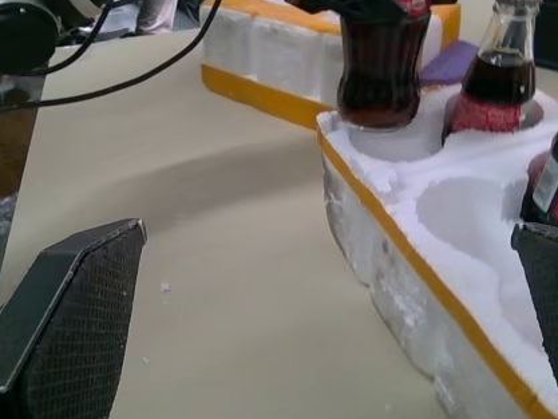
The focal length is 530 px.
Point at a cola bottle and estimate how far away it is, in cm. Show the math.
Location: (493, 101)
Opposite edges: (492, 131), (494, 6)
Apparent size = √((494 − 492)² + (131 − 6)²) = 125 px
Actual size ≈ 8.2 cm
Distance from the camera = focal length × actual size / apparent size = 530 × 8.2 / 125 = 34.8 cm
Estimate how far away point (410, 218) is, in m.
0.299
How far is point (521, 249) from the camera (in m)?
0.101
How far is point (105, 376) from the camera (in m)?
0.079
